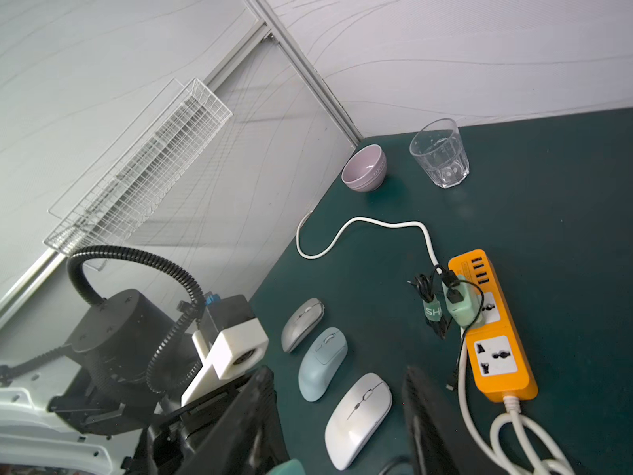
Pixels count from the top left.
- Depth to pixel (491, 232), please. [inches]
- 14.9 in
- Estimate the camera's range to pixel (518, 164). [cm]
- 41.5 cm
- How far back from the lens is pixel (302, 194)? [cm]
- 82.3 cm
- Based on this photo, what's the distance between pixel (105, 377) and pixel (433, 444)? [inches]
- 10.0 in
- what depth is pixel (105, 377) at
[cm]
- 22.4 cm
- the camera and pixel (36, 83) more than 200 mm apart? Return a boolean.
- true
